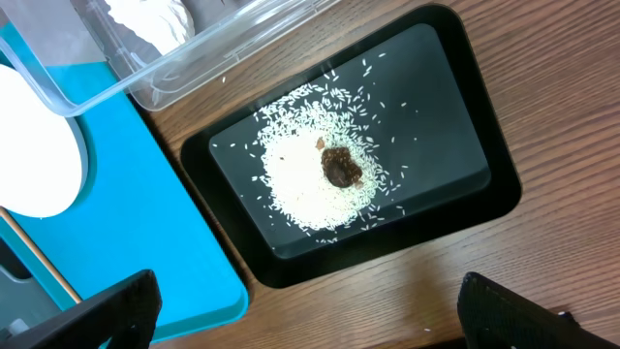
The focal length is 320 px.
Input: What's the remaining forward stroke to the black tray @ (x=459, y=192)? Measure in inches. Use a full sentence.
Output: Projected onto the approach axis, the distance from the fingertips to the black tray comes to 8.0 inches.
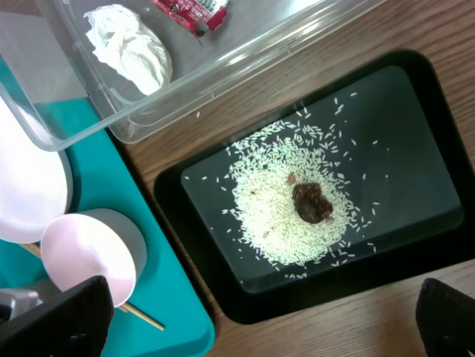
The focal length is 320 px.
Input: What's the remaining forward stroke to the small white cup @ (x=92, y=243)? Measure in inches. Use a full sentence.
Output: Projected onto the approach axis, the distance from the fingertips to the small white cup @ (x=92, y=243) comes to 9.6 inches.
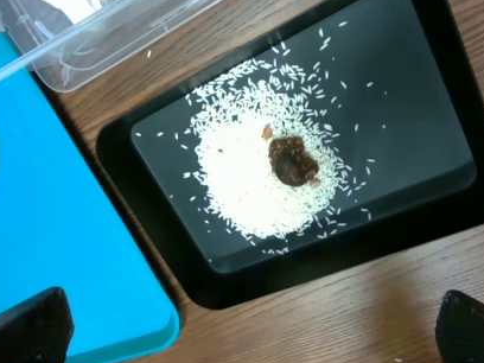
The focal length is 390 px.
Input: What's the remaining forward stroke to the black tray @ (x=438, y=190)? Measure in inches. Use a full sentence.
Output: Projected onto the approach axis, the distance from the fingertips to the black tray comes to 8.0 inches.
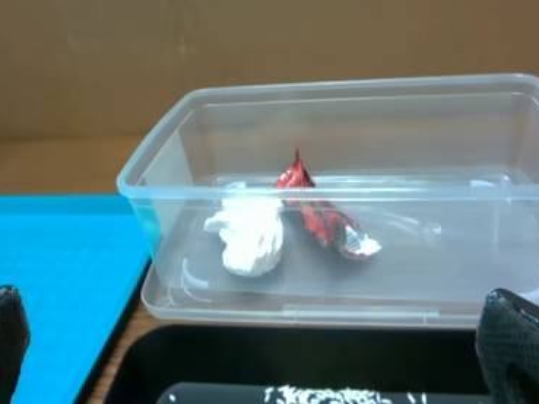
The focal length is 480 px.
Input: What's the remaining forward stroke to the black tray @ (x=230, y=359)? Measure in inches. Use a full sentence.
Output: Projected onto the approach axis, the distance from the fingertips to the black tray comes to 5.1 inches.
